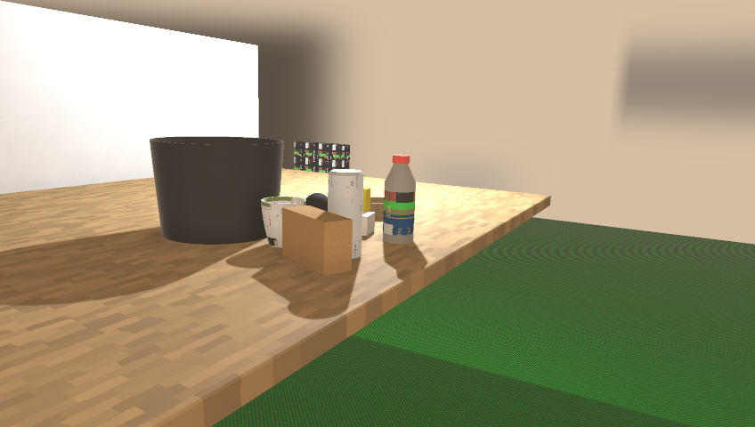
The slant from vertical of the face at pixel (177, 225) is 5 degrees.
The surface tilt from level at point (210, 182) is 86 degrees.
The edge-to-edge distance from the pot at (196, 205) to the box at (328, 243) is 99 mm.
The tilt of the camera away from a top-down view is 79 degrees.
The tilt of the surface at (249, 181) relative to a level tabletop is 86 degrees.
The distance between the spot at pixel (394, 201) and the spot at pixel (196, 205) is 324 mm.
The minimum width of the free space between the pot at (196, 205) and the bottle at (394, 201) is 186 mm.
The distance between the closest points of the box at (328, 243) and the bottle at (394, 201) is 148 mm.
